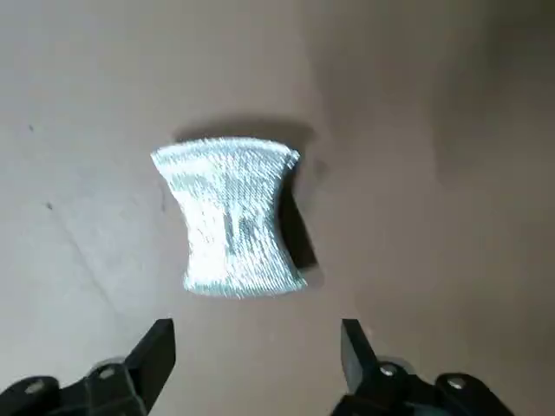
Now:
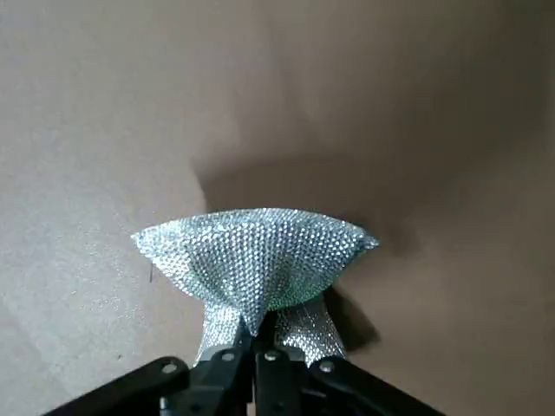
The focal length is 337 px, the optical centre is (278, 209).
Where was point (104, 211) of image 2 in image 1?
[131, 157]
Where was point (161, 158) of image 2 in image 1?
[169, 121]
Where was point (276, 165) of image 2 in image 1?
[244, 126]
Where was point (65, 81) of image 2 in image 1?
[107, 70]
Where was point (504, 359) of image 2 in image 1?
[410, 269]
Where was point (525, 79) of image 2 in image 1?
[405, 68]
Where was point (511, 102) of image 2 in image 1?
[397, 84]
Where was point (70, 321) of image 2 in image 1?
[106, 236]
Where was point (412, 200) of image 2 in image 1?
[336, 150]
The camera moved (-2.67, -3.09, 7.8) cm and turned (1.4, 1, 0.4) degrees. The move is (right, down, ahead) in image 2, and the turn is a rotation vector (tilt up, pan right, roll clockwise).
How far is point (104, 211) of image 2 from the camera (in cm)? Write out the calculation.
Same point in image 1: (131, 157)
Lens distortion: small
Corrected for the turn = (131, 157) rotated by (-1.4, -1, -0.4) degrees = (124, 166)
Disparity in y = 166 - 211 = -45 px
Pixels from centre = 166 - 209 = -43 px
Depth = (focal length * move down - pixels from centre * move ahead) / disparity = (337 * (-3.09) - (-43) * 7.8) / (-45) = (-1041.33 - (-335.4)) / (-45) = -705.93 / (-45) = 15.7 cm
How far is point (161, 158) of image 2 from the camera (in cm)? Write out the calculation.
Same point in image 1: (169, 121)
Lens distortion: small
Corrected for the turn = (169, 121) rotated by (-1.4, -1, -0.4) degrees = (163, 130)
Disparity in y = 130 - 158 = -28 px
Pixels from centre = 130 - 209 = -79 px
Depth = (focal length * move down - pixels from centre * move ahead) / disparity = (337 * (-3.09) - (-79) * 7.8) / (-28) = (-1041.33 - (-616.2)) / (-28) = -425.13 / (-28) = 15.2 cm
